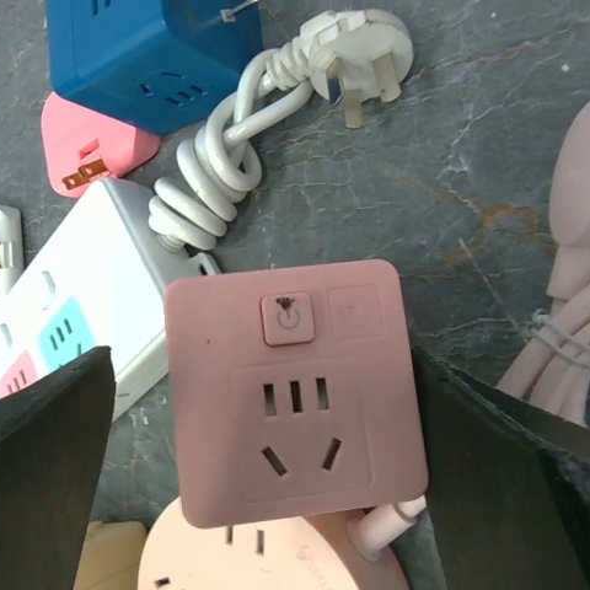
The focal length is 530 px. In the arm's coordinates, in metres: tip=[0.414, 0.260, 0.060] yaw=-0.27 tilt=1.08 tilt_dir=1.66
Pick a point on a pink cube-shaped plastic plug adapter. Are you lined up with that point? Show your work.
Pink cube-shaped plastic plug adapter: pixel (290, 353)
Going straight down, the gripper lands at: (258, 356)
Offset right in the picture ≈ 0.019 m
Offset up in the picture ≈ 0.001 m
Picture right, in the arm's axes = (cos(yaw), sin(yaw)) = (cos(-0.27), sin(-0.27)) = (0.964, -0.267)
Picture up, in the arm's axes = (-sin(yaw), cos(yaw)) = (0.267, 0.964)
Move = offset right · picture right + offset up · picture up = 0.019 · (0.964, -0.267) + 0.001 · (0.267, 0.964) = (0.019, -0.004) m
Target = tip + move = (0.414, 0.260) + (0.019, -0.004) = (0.433, 0.256) m
Distance to move = √(0.019² + (-0.004)²) = 0.019 m
Lined up (within 0.02 m)? 0.019 < 0.02, so yes
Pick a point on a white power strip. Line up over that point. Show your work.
White power strip: pixel (80, 304)
Going straight down, the gripper lands at: (258, 356)
Offset right in the picture ≈ -0.105 m
Offset up in the picture ≈ 0.020 m
Picture right, in the arm's axes = (cos(yaw), sin(yaw)) = (cos(-0.27), sin(-0.27)) = (0.964, -0.267)
Picture up, in the arm's axes = (-sin(yaw), cos(yaw)) = (0.267, 0.964)
Move = offset right · picture right + offset up · picture up = -0.105 · (0.964, -0.267) + 0.020 · (0.267, 0.964) = (-0.096, 0.047) m
Target = tip + move = (0.414, 0.260) + (-0.096, 0.047) = (0.318, 0.307) m
Distance to move = √((-0.096)² + 0.047²) = 0.107 m
Lined up to begin with (within 0.02 m)? 0.107 ≥ 0.02, so no
